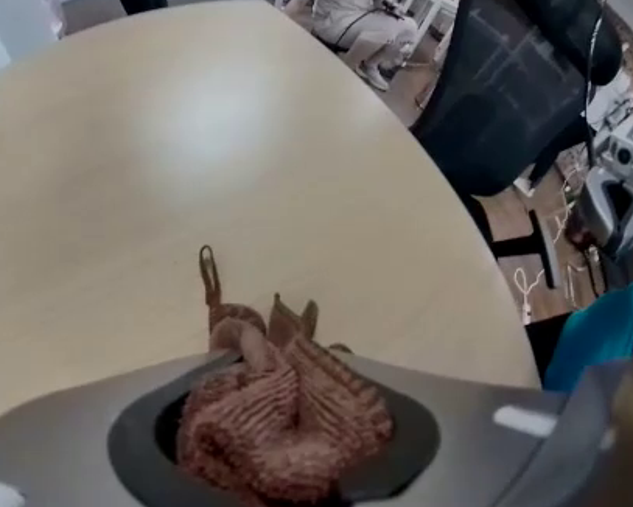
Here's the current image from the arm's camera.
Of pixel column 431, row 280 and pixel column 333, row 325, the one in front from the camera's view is pixel column 333, row 325.
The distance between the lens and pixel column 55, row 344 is 8.8 cm.
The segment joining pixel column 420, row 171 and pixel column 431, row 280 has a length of 12.5 cm.
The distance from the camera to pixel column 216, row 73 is 20.4 cm.
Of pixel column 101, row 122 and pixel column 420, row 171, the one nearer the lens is pixel column 101, row 122.
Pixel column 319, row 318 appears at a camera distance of 16.8 cm.
